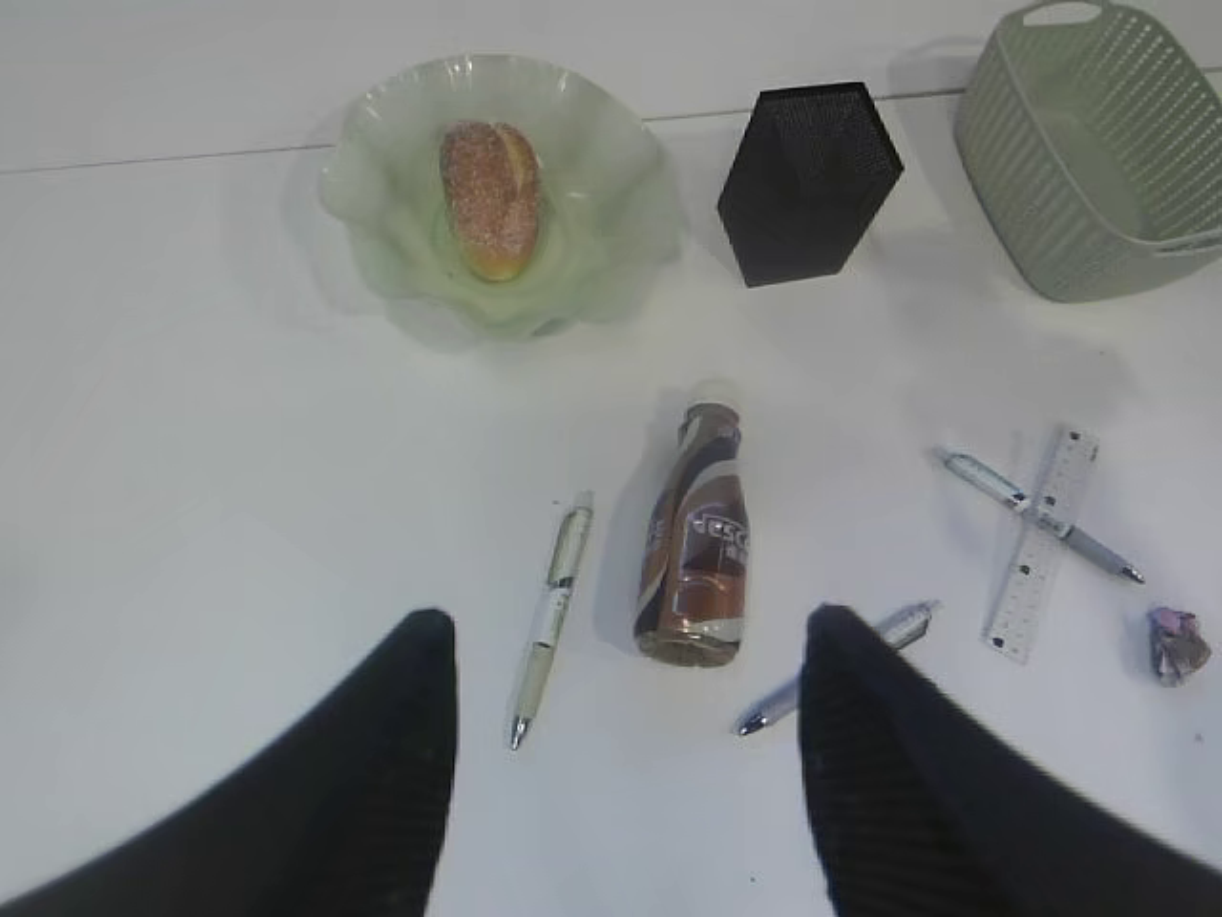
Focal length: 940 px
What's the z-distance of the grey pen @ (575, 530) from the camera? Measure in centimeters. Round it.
54 centimeters

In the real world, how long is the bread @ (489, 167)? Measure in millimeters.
95 millimeters

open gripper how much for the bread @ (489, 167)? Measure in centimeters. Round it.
6 centimeters

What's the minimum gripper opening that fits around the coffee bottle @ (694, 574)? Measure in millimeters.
53 millimeters

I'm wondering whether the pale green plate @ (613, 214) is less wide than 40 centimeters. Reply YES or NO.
YES

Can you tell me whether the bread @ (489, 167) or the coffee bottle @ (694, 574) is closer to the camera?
the coffee bottle

